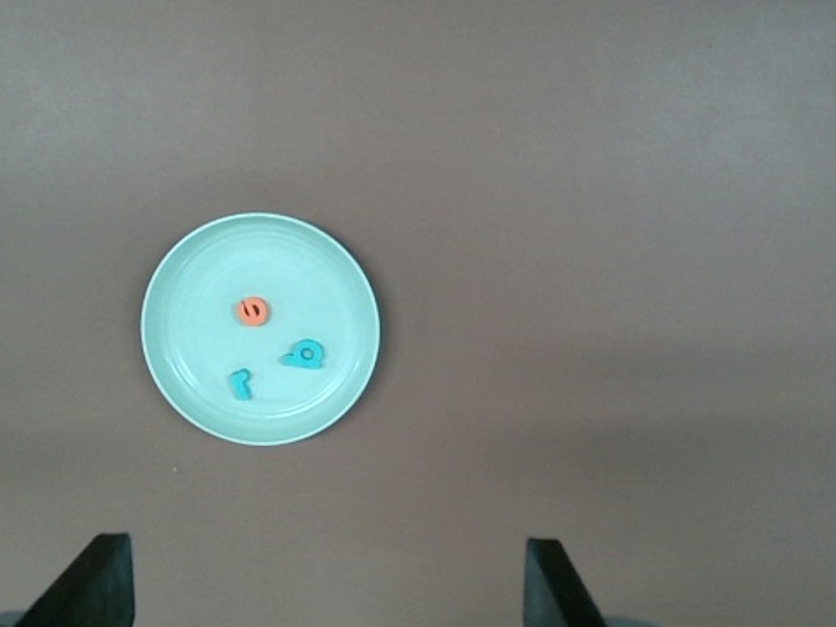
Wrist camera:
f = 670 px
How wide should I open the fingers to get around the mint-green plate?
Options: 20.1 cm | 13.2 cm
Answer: 20.1 cm
